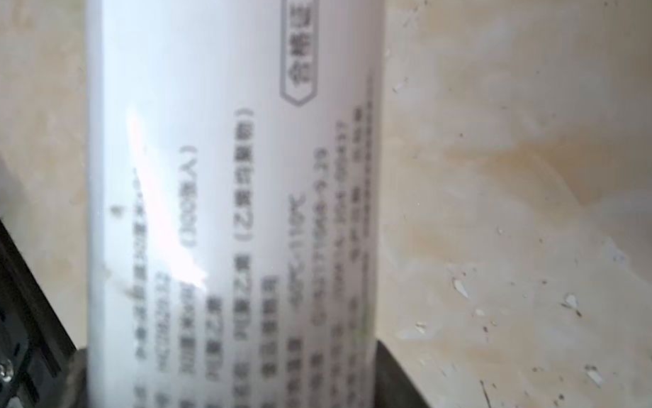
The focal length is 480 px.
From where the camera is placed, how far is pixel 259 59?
0.058m

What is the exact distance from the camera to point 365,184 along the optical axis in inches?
2.83

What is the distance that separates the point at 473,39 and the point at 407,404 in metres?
0.187

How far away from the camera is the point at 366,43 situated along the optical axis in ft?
0.219

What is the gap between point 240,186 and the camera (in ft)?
0.200

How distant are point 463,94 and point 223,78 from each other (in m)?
0.198

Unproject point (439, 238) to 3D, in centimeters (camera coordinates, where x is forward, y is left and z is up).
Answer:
(24.0, -4.8, -1.2)

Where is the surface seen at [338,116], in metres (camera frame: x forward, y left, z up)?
(0.065, -0.001, 0.011)

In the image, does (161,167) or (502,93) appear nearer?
(161,167)

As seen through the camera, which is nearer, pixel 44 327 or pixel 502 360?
pixel 502 360

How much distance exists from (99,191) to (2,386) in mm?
397

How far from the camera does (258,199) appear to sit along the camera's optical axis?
2.44 inches

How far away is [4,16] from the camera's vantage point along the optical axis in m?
0.434

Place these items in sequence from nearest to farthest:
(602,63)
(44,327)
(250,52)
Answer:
(250,52) < (602,63) < (44,327)

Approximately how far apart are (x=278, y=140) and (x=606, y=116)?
0.194m

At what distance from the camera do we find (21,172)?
0.394 meters

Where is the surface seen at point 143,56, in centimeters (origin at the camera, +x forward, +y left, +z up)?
(5.6, 2.3, 1.7)

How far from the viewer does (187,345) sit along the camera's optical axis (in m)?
0.066

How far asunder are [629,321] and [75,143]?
1.169 feet

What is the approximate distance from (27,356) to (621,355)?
1.200 feet

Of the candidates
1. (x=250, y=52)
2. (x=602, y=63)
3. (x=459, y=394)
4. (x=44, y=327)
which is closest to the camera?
(x=250, y=52)

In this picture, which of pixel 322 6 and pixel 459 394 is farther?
pixel 459 394

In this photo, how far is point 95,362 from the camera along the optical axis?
0.234ft
